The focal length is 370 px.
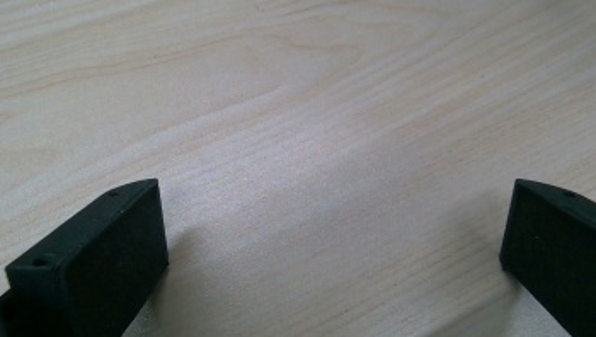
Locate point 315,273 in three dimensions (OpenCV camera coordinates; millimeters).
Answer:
(5, 32, 111)

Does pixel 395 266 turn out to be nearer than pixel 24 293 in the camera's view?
No

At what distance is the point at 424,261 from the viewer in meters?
0.113

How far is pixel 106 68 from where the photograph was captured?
14.6 cm

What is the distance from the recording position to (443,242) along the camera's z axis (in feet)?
0.379

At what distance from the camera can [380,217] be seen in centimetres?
11.9

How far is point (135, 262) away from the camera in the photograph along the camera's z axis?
0.082 metres

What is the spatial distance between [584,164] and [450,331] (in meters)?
0.081

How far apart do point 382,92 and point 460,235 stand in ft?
0.199

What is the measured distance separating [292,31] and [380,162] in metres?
0.071

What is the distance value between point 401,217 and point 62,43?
0.150 m

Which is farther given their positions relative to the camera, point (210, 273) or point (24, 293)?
point (210, 273)

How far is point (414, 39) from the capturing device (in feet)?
0.518

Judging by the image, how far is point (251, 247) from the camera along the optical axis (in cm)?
11.3

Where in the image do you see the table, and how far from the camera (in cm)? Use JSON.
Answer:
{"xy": [298, 126], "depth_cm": 13.6}

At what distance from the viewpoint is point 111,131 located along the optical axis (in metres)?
0.132

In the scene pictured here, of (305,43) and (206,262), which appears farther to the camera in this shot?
(305,43)

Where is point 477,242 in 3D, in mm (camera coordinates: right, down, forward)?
(57, 24, 116)
